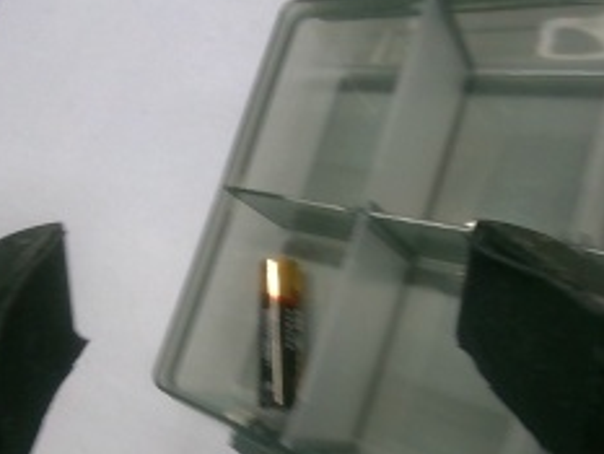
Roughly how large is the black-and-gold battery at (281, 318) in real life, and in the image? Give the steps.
Actual size ≈ 4.9 cm
Opposite edges: (281, 258), (281, 408)
Size in the image = 408 - 258 = 150 px
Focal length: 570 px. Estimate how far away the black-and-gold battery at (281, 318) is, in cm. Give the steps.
Distance = focal length * actual size / size in the image = 570 * 4.9 / 150 = 18.6 cm
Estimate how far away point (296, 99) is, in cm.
22.0
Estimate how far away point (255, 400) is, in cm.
19.5
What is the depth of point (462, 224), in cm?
17.2
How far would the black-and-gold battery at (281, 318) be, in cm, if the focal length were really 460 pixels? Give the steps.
Distance = focal length * actual size / size in the image = 460 * 4.9 / 150 = 15.0 cm
